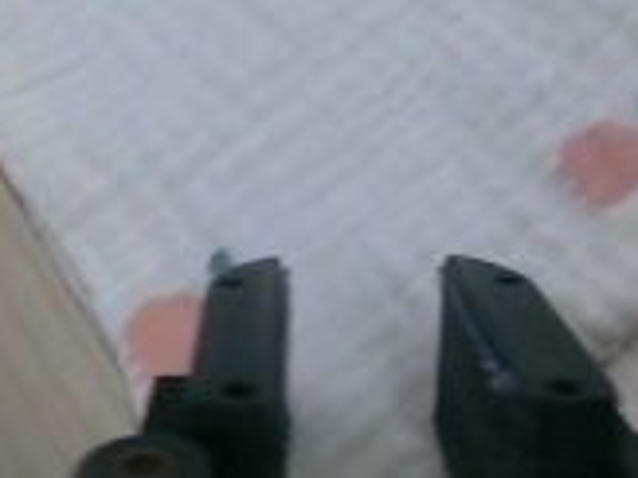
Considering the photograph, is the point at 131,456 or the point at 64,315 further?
the point at 64,315

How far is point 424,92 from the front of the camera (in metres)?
0.147

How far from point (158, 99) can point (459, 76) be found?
54 mm

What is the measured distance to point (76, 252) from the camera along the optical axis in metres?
0.142

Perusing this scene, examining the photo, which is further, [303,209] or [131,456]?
[303,209]

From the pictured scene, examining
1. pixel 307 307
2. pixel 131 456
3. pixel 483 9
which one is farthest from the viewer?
pixel 483 9

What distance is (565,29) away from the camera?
14.9 cm

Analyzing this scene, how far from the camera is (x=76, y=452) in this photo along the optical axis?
124 millimetres

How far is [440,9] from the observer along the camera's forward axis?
0.155m

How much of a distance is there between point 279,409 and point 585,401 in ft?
0.085

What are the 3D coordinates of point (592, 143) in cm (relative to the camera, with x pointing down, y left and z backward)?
(-1.5, -4.3, -13.7)

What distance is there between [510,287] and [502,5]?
79 millimetres

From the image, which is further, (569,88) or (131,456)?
(569,88)

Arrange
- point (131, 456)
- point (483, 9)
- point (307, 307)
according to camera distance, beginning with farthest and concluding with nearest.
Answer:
point (483, 9) → point (307, 307) → point (131, 456)

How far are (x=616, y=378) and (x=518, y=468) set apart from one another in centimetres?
5.3

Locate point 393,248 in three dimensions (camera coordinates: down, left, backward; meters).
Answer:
(0.002, -0.011, -0.133)

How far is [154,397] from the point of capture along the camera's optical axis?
0.266 feet

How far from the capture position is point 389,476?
0.117 metres

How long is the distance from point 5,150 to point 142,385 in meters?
0.057

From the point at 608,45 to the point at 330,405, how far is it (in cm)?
7.7

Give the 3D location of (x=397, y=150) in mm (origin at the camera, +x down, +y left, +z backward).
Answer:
(-14, -13, -142)

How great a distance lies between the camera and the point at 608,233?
0.129 metres

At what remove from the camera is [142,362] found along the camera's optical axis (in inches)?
5.11
